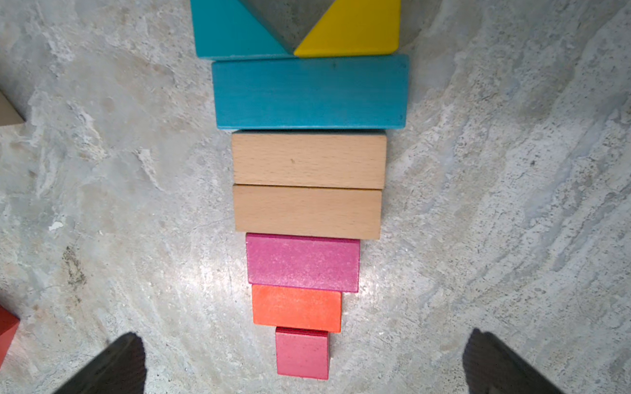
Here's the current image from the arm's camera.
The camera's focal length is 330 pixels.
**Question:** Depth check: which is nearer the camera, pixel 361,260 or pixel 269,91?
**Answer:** pixel 269,91

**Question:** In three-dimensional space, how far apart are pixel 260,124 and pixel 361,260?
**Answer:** 89 mm

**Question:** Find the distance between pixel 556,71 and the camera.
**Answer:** 154 mm

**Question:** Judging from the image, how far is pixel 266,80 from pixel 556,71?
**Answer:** 132 mm

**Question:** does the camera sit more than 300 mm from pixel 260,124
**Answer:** nope

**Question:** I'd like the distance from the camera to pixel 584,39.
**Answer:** 150 mm

